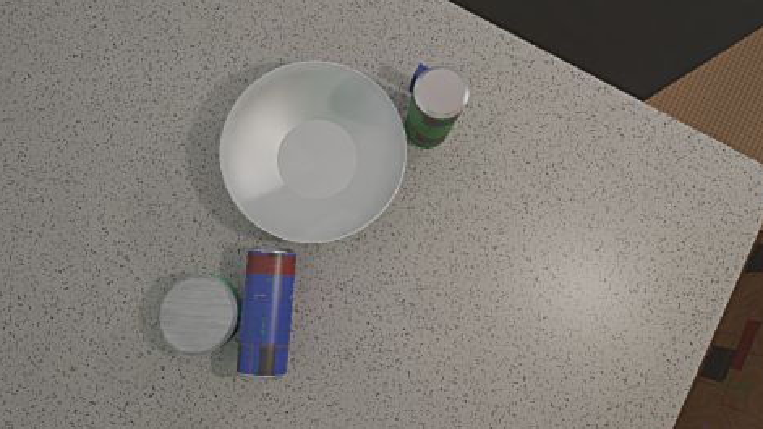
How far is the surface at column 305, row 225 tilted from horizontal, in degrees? 41 degrees.
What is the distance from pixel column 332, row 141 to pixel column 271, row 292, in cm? 19cm.
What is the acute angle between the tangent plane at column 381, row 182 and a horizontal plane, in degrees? 41 degrees.
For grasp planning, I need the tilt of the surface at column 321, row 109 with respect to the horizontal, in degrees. 30 degrees.
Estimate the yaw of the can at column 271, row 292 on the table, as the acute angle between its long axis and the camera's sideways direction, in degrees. 87 degrees.
